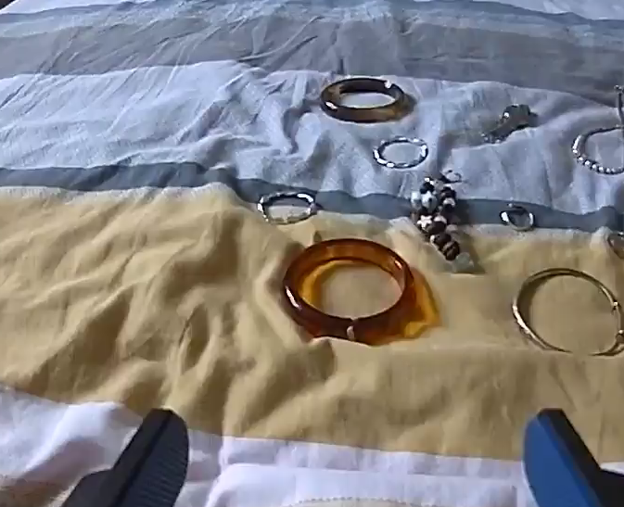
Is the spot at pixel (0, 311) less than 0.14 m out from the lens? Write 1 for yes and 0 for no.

0

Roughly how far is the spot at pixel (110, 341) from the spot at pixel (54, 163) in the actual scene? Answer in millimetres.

208

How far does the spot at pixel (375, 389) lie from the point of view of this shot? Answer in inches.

10.4

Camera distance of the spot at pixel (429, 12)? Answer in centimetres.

65.7

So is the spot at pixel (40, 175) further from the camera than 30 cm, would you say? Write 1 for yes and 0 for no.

1

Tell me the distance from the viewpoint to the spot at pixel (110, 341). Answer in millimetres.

300

